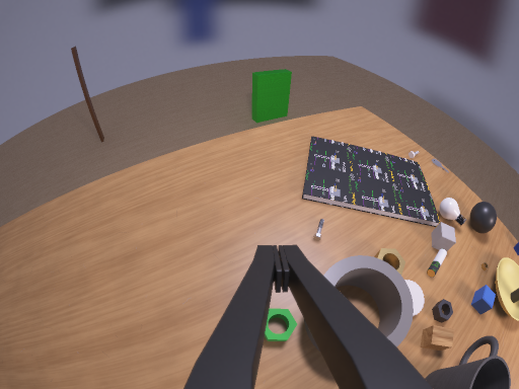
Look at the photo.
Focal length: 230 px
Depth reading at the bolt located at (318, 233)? ~27.6 cm
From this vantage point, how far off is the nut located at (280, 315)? ~20.4 cm
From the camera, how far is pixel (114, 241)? ~26.4 cm
